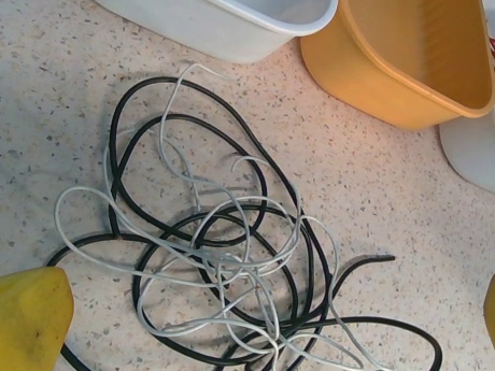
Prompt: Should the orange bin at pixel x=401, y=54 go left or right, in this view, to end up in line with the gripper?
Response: left

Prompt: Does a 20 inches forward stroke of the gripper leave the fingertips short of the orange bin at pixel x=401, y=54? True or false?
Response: false

